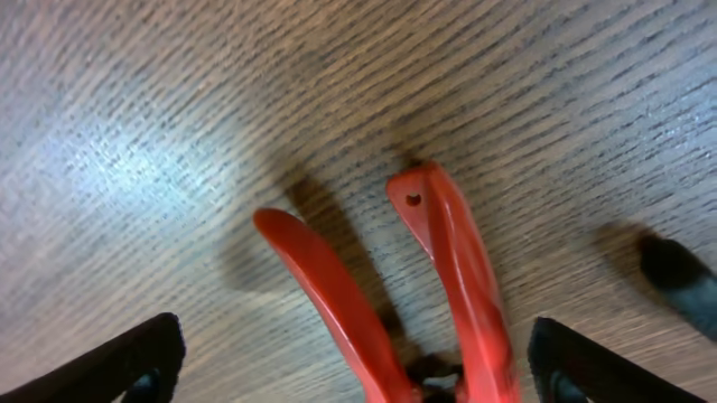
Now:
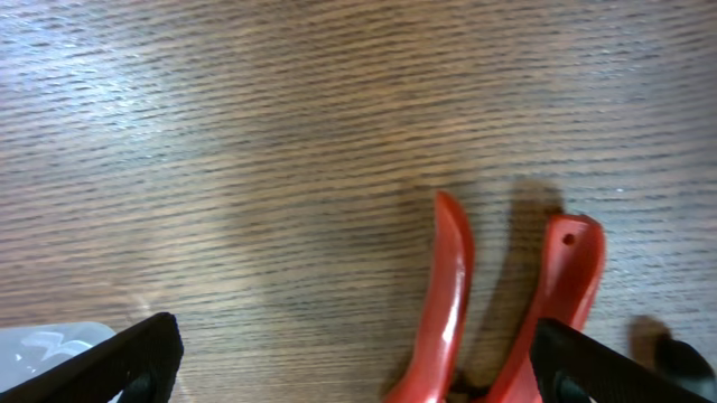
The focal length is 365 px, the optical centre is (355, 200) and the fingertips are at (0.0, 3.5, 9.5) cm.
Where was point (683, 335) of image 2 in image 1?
[669, 229]
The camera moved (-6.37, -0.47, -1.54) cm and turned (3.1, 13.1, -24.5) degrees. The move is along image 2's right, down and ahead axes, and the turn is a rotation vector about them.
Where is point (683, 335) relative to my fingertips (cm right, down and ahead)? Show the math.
In image 1: (669, 229)
Lens distortion: small
Without the rotation = (669, 229) rotated by (-3.1, -13.1, 24.5) degrees = (514, 339)
Parallax in x = 514 - 683 = -169 px
Pixels from centre = 514 - 355 = 159 px
Depth = (focal length * move right - pixels from centre * move ahead) / parallax = (365 * (-6.37) - 159 * (-1.54)) / (-169) = (-2325.05 - (-244.86)) / (-169) = -2080.19 / (-169) = 12.3 cm
Right of the camera ≈ 11.2 cm
Down from the camera ≈ 4.6 cm
Offset = (right, down, depth) - fingertips = (11.2, 4.6, 12.3) - (0.0, 3.5, 9.5) = (11.2, 1.1, 2.8) cm
If I closed now, would that point be between the fingertips? no
